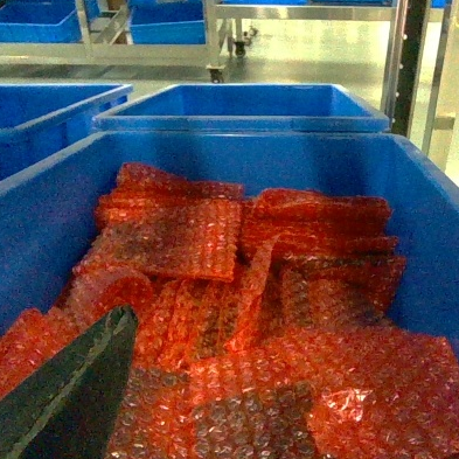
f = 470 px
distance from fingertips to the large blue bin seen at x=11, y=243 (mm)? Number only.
315
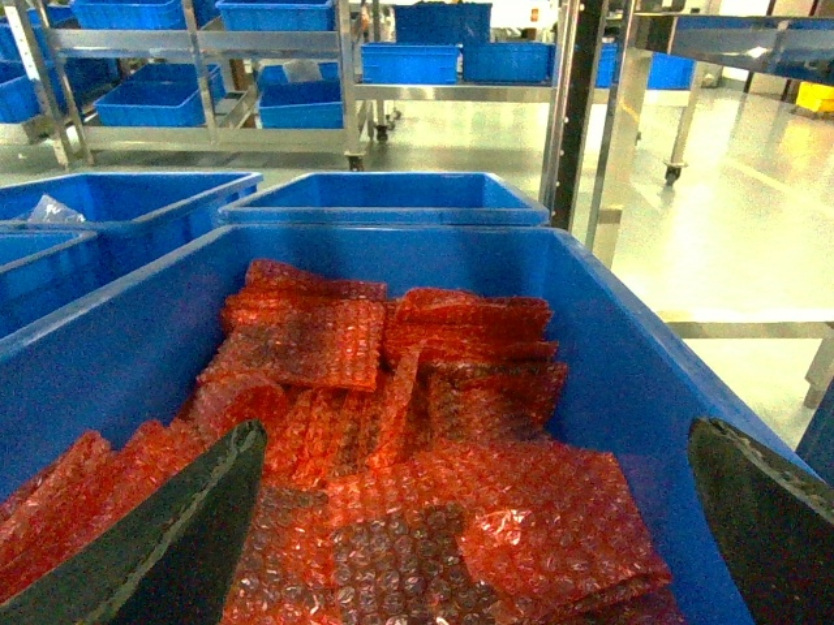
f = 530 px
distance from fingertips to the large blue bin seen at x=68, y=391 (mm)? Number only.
275
